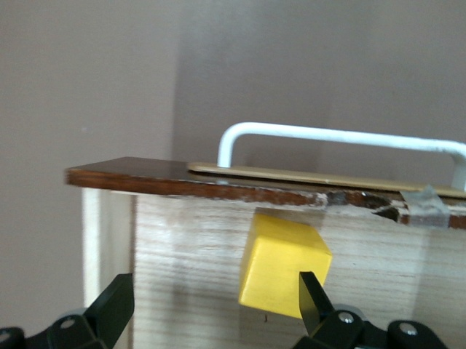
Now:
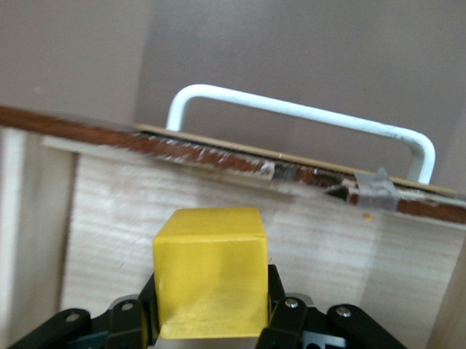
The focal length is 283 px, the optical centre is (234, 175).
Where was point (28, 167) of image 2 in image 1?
[102, 214]
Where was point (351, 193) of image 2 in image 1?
[401, 214]
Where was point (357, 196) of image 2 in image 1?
[407, 217]
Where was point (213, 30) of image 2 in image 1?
[239, 55]
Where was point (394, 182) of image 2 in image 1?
[440, 196]
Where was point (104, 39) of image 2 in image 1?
[139, 76]
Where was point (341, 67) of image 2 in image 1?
[368, 73]
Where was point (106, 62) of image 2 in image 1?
[143, 97]
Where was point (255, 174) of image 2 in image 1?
[310, 206]
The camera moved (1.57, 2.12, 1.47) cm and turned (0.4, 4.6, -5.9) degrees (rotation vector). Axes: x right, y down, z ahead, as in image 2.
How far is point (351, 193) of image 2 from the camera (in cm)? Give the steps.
Match in image 1: (401, 214)
Lens distortion: small
Without the rotation = (401, 214) rotated by (-0.4, -4.6, 5.9) degrees = (367, 229)
Parallax in y = 229 - 193 = 36 px
Pixels from centre = 229 - 175 = 54 px
Depth = (focal length · move down - pixels from centre · move ahead) / parallax = (283 · 2.12 - 54 · 1.47) / 36 = (599.96 - 79.38) / 36 = 520.58 / 36 = 14.5 cm
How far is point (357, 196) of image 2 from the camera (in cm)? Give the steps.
Match in image 1: (407, 217)
Lens distortion: small
Without the rotation = (407, 217) rotated by (-0.4, -4.6, 5.9) degrees = (372, 233)
Parallax in y = 233 - 196 = 37 px
Pixels from centre = 233 - 175 = 58 px
Depth = (focal length · move down - pixels from centre · move ahead) / parallax = (283 · 2.12 - 58 · 1.47) / 37 = (599.96 - 85.26) / 37 = 514.7 / 37 = 13.9 cm
